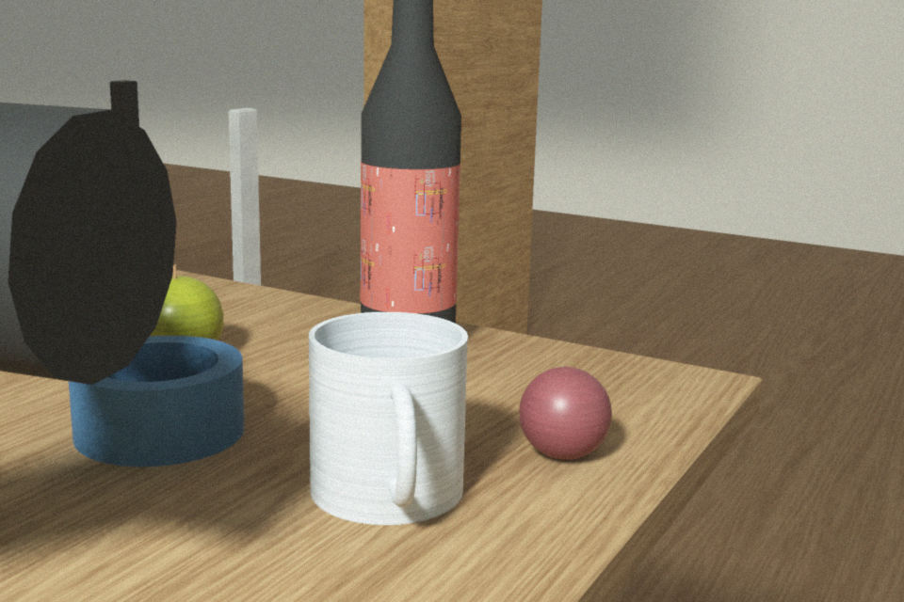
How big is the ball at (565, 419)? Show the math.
True size ≈ 5.5 cm
Edge pixels: (565, 367), (565, 459)
Size in pixels = 459 - 367 = 92 px
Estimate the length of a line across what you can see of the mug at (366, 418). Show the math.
True size ≈ 8.4 cm
Edge pixels: (310, 418), (464, 418)
Size in pixels = 464 - 310 = 154 px
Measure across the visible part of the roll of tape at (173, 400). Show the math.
True size ≈ 10.2 cm
Edge pixels: (70, 403), (243, 398)
Size in pixels = √((243 - 70)² + (403 - 398)²) = 173 px
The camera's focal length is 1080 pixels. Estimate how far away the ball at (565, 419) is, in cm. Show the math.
Depth = focal length × true size / size in pixels = 1080 × 5.5 / 92 = 64.6 cm
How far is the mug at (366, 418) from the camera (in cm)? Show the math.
Depth = focal length × true size / size in pixels = 1080 × 8.4 / 154 = 58.9 cm
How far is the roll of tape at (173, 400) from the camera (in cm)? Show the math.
Depth = focal length × true size / size in pixels = 1080 × 10.2 / 173 = 63.7 cm
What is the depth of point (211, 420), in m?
0.650
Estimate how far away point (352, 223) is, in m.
4.997
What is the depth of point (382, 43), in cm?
264.3
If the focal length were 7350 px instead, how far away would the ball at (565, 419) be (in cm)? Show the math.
Depth = focal length × true size / size in pixels = 7350 × 5.5 / 92 = 439.4 cm
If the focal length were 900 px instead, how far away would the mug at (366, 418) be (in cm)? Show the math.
Depth = focal length × true size / size in pixels = 900 × 8.4 / 154 = 49.1 cm
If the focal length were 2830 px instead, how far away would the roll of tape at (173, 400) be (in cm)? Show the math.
Depth = focal length × true size / size in pixels = 2830 × 10.2 / 173 = 166.9 cm
